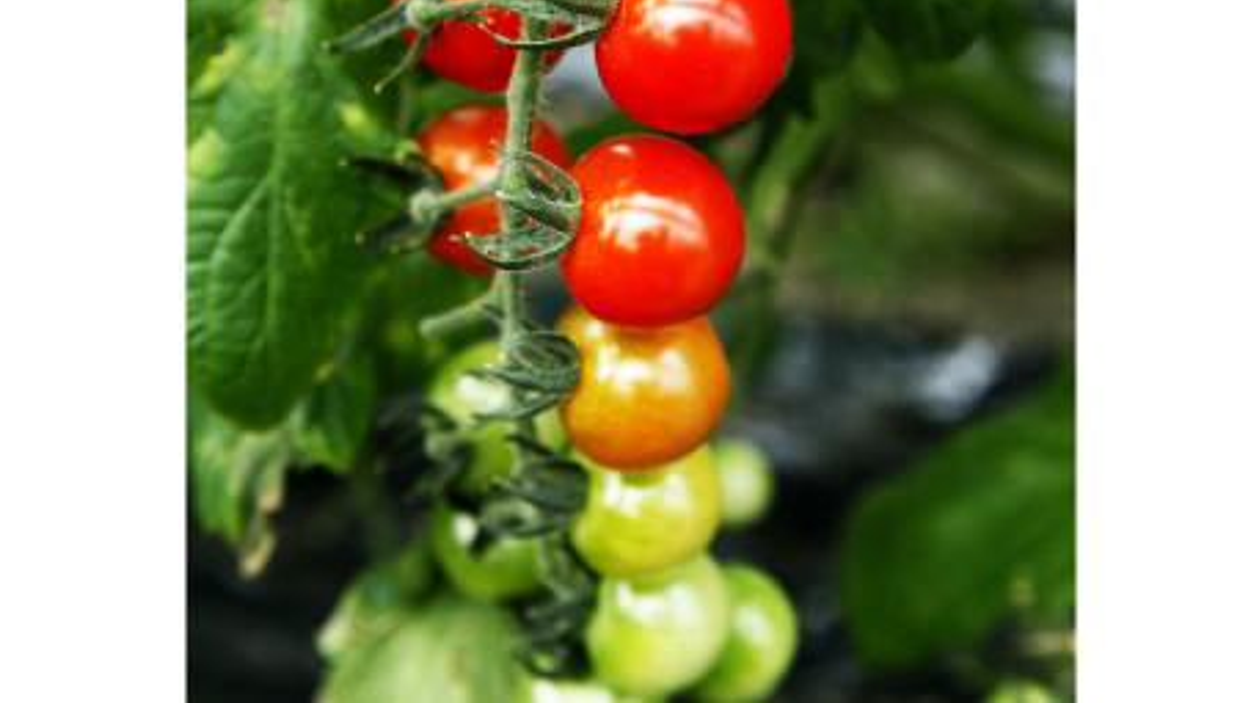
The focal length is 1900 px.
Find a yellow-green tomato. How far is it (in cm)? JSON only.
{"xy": [483, 401], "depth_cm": 30.2}
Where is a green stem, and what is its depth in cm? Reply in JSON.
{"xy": [450, 199], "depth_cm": 26.1}
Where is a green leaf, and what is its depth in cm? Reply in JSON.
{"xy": [276, 191], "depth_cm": 29.1}
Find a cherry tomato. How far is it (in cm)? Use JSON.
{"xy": [695, 31], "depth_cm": 23.5}
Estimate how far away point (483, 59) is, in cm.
26.7
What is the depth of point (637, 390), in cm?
25.8
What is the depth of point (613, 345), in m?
0.26
